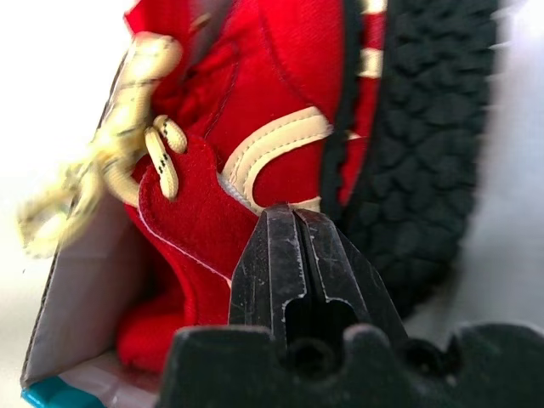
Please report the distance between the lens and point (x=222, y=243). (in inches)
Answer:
about 4.1 inches
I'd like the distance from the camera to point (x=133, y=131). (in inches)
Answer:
about 4.0 inches
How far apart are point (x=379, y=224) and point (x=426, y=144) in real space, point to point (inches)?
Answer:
about 1.2 inches
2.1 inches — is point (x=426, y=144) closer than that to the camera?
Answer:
nope
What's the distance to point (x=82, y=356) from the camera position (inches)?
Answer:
about 4.6 inches
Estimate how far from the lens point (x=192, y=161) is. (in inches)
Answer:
about 4.3 inches
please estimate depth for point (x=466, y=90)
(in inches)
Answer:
about 4.4 inches
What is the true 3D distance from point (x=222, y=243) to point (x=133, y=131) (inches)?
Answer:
about 1.7 inches
